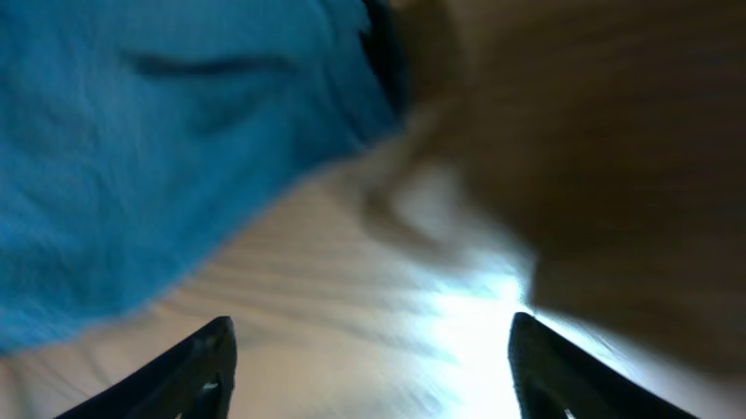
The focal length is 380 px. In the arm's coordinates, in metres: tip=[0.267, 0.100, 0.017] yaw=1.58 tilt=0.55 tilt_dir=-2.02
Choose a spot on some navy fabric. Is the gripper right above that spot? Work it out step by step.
Navy fabric: pixel (182, 100)
Going straight down, the gripper lands at: (416, 300)
Gap right in the picture ~ -0.105 m
Gap up in the picture ~ 0.066 m
Picture right, in the arm's axes = (cos(yaw), sin(yaw)) = (cos(1.58), sin(1.58)) = (-0.009, 1.000)
Picture up, in the arm's axes = (-sin(yaw), cos(yaw)) = (-1.000, -0.009)
Move = gap right * picture right + gap up * picture up = -0.105 * (-0.009, 1.000) + 0.066 * (-1.000, -0.009) = (-0.065, -0.106) m
Goal = tip + move = (0.267, 0.100) + (-0.065, -0.106) = (0.202, -0.006) m
Length of the move = sqrt((-0.065)**2 + (-0.106)**2) = 0.124 m
Lined up (within 0.02 m)? 0.124 >= 0.02, so no
